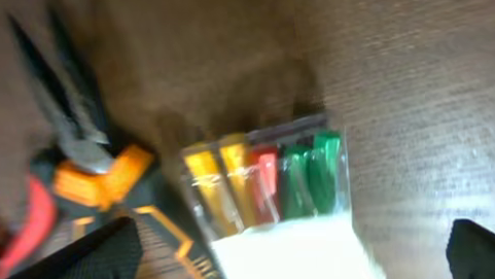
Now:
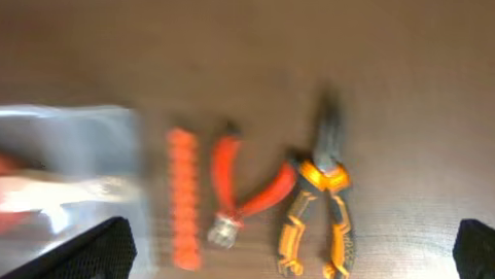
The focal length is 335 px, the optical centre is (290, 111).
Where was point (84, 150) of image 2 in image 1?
out of view
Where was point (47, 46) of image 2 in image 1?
out of view
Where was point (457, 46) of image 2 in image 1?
out of view
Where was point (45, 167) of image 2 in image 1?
out of view
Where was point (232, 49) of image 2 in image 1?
out of view
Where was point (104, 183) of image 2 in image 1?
out of view
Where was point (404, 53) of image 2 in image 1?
out of view
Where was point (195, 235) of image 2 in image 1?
out of view
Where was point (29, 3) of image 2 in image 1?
out of view
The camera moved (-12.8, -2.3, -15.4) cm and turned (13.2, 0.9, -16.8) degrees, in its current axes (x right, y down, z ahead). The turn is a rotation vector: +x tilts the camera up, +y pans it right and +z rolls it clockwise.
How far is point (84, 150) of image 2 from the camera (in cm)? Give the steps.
In image 1: out of view, so can't triangulate
Depth by eye ≈ 31.2 cm
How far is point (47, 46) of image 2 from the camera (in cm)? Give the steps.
In image 1: out of view, so can't triangulate
Depth by eye ≈ 30.5 cm
